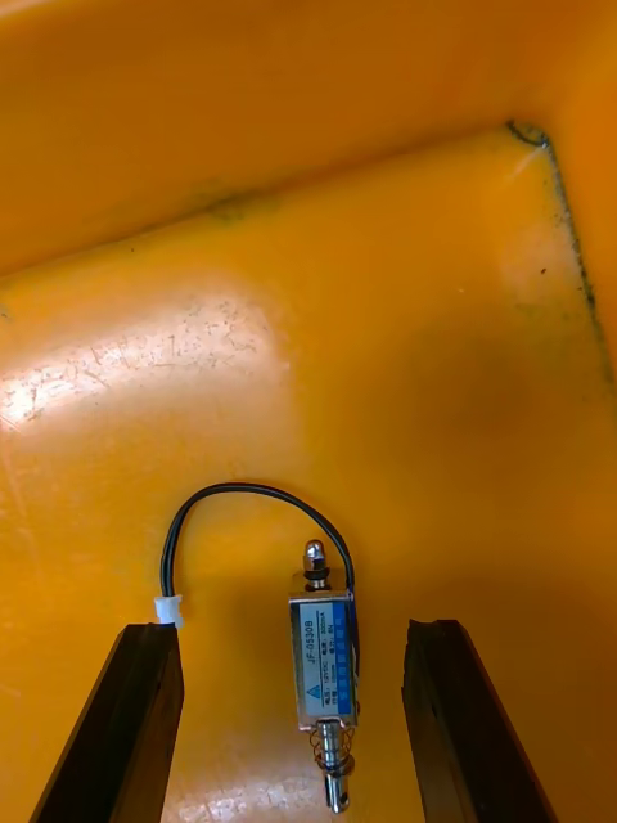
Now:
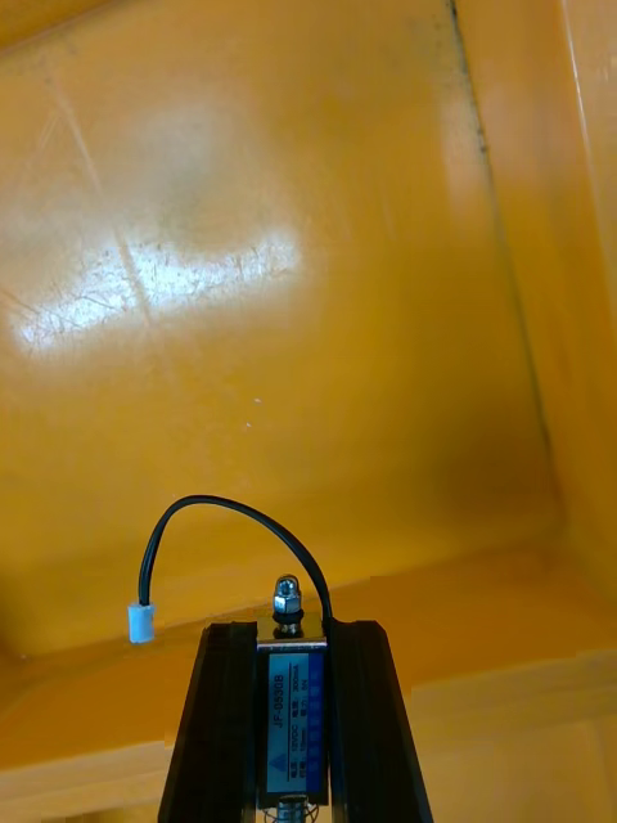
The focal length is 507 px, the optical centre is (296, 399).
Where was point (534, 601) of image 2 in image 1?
out of view
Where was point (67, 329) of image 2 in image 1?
out of view
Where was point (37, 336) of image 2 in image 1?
out of view
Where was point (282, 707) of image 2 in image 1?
moved
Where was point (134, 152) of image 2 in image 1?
[80, 461]
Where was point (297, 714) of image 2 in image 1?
moved
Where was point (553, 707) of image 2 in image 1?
out of view
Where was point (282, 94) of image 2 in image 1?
[320, 394]
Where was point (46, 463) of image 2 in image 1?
out of view
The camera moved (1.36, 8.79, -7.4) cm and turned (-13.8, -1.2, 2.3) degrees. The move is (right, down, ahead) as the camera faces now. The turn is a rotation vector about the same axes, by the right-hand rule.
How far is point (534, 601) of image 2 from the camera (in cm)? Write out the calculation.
In image 1: out of view, so can't triangulate
Depth ≈ 20.7 cm
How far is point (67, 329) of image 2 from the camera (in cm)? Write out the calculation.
In image 1: out of view, so can't triangulate
Depth ≈ 22.7 cm
